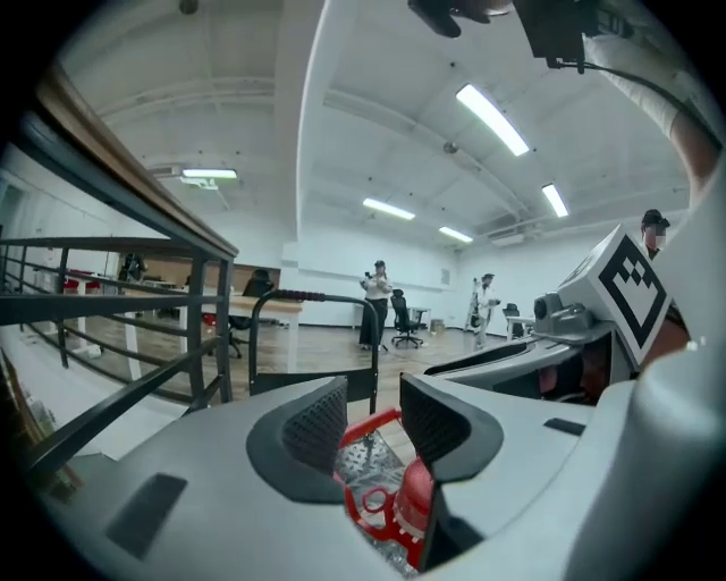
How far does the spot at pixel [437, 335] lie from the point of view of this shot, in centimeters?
~475.9 cm
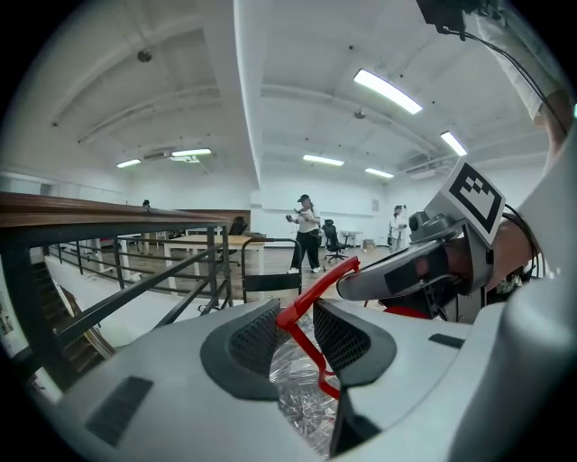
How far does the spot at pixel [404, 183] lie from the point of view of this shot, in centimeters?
~482.7 cm
